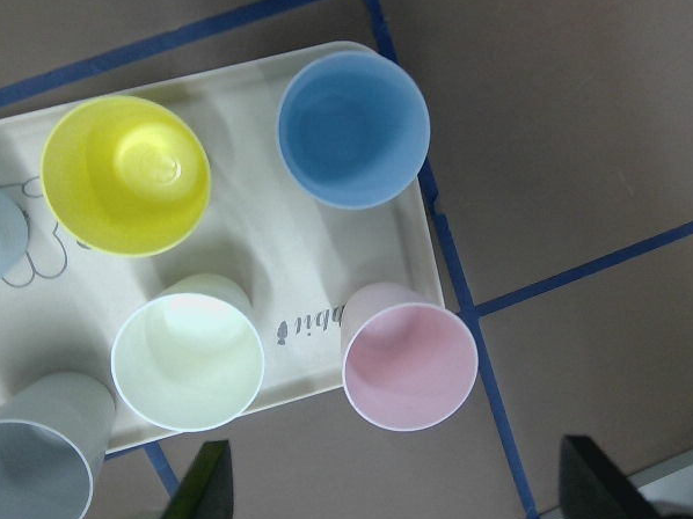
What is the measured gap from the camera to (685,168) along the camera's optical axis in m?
0.389

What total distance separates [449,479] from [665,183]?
0.274 meters

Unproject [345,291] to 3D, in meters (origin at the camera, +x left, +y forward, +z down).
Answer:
(0.000, 0.368, 0.022)

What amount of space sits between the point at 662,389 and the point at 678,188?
0.532 feet

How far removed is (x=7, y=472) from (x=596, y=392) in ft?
1.327

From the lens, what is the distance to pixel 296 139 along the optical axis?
334mm

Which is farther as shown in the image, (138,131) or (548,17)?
(548,17)

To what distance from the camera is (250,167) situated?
33.7 centimetres

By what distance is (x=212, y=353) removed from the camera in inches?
13.94

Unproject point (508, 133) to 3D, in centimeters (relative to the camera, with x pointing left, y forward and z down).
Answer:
(-10.9, 36.2, -8.5)

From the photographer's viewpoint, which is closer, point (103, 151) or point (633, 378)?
point (103, 151)

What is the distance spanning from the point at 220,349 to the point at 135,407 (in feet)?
0.281

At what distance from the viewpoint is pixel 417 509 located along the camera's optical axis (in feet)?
1.374

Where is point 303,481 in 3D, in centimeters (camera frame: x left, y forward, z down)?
(3.2, 39.7, 16.4)

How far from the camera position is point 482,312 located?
39.0 centimetres

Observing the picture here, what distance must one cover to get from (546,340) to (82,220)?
322mm

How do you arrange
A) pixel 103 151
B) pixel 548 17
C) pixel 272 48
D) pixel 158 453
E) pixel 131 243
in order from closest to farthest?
pixel 131 243 < pixel 103 151 < pixel 272 48 < pixel 548 17 < pixel 158 453

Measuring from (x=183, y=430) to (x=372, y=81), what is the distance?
20.9cm

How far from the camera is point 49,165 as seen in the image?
9.75 inches

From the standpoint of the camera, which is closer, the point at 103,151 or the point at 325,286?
the point at 103,151

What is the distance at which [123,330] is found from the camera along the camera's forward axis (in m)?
0.264

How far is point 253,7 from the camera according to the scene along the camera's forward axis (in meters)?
0.319

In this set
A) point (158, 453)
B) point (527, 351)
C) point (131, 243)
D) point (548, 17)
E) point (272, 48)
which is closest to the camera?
point (131, 243)
